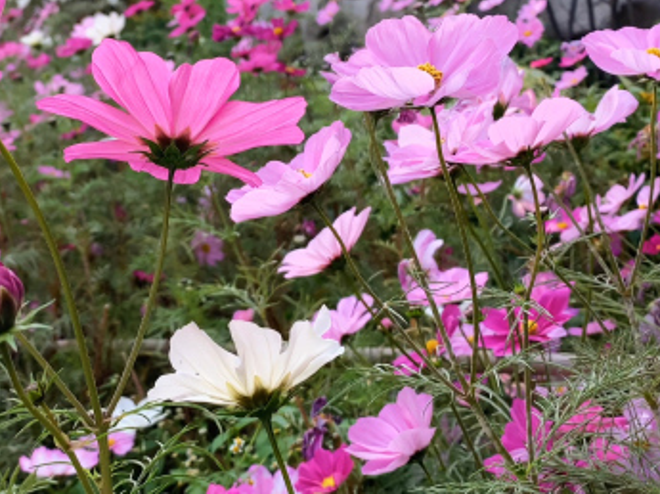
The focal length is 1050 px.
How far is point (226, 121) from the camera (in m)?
0.364
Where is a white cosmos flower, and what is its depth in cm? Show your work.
Position in the image: (243, 366)
Edge pixels: (148, 393), (339, 345)
Size in pixels = √((339 - 148)² + (393 - 345)²) = 197 px
Physical size ≈ 6.9 cm
Depth = focal length × physical size / size in pixels = 1050 × 6.9 / 197 = 36.8 cm
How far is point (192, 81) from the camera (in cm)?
35.7
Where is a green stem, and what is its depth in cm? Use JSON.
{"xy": [56, 263], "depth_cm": 29.7}
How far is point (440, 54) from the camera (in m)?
0.390
